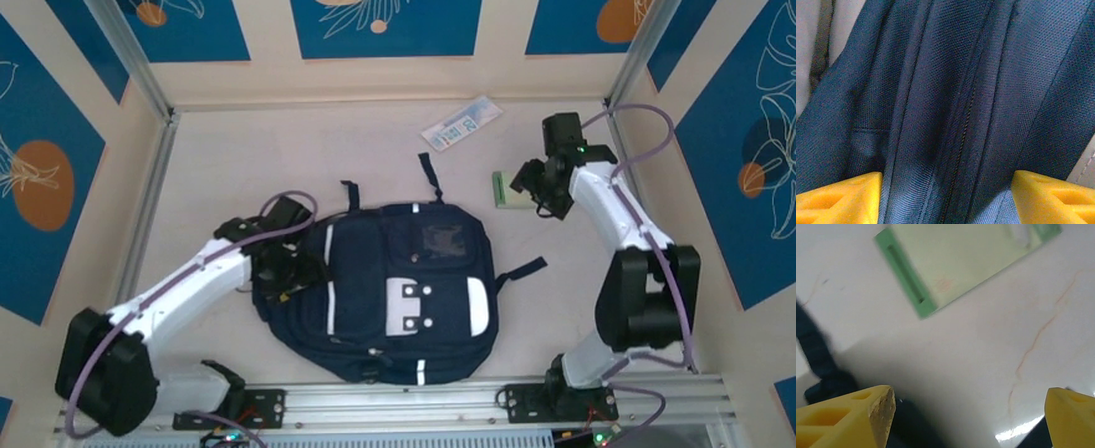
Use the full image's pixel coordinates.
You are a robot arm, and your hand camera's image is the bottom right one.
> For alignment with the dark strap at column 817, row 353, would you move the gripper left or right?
Left.
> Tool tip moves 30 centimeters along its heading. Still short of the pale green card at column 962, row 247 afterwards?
No.
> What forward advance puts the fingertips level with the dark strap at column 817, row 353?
About 5.7 inches.
